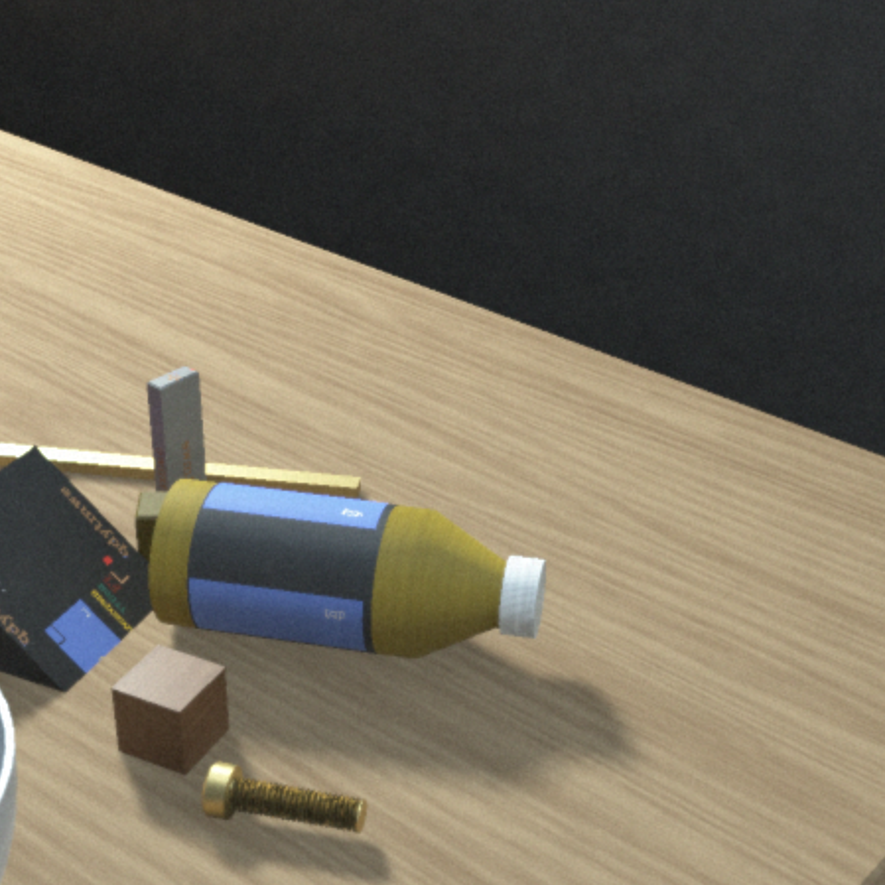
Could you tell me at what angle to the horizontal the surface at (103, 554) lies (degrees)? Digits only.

40

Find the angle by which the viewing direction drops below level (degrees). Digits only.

29

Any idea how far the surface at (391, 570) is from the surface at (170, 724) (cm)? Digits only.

10

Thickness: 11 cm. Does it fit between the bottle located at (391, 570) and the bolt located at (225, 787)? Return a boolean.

False

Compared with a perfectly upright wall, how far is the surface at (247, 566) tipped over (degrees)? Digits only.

30

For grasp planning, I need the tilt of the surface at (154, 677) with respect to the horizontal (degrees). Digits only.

0

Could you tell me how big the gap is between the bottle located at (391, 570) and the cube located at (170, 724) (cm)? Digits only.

3

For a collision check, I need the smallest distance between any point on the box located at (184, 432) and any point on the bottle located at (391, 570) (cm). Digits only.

5

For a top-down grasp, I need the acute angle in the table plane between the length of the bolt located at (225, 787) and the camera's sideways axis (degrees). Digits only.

13

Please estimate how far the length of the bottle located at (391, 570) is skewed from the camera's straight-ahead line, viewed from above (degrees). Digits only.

79

